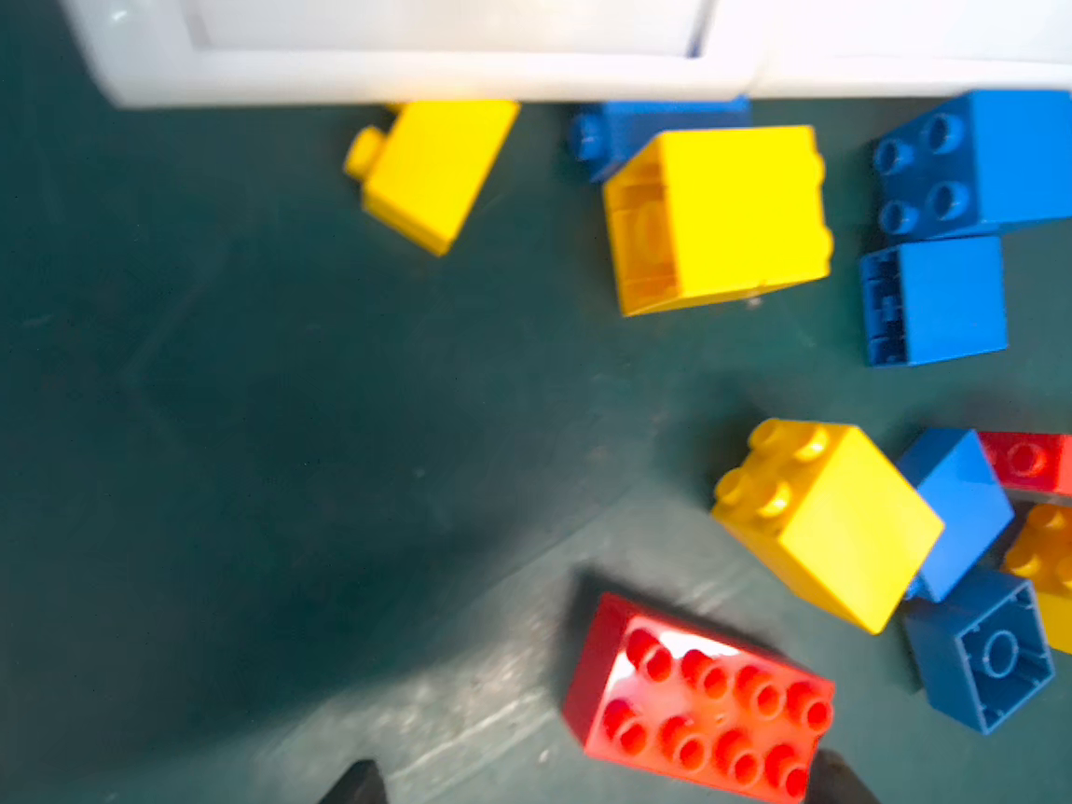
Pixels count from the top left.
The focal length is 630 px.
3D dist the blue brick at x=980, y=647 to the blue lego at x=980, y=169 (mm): 122
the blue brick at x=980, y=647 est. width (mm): 37
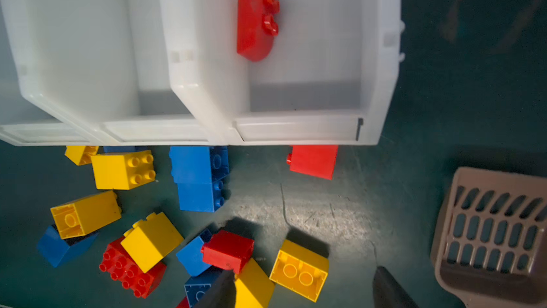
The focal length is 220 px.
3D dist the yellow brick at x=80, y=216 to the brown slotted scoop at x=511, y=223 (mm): 395
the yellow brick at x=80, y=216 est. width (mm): 33
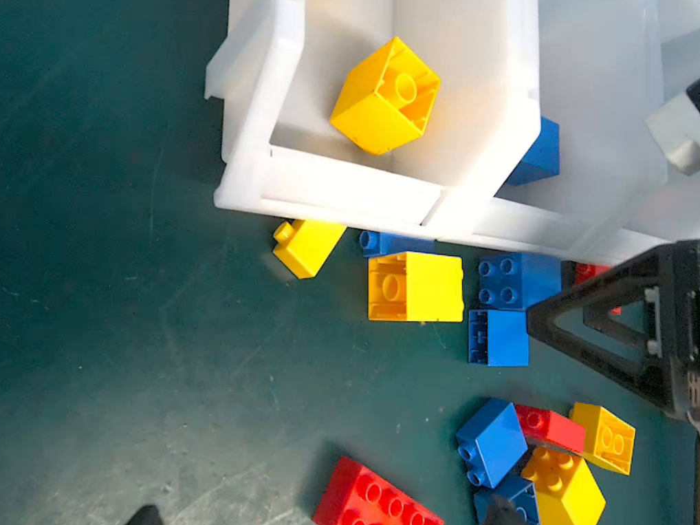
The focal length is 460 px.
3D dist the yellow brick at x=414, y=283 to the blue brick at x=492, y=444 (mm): 112
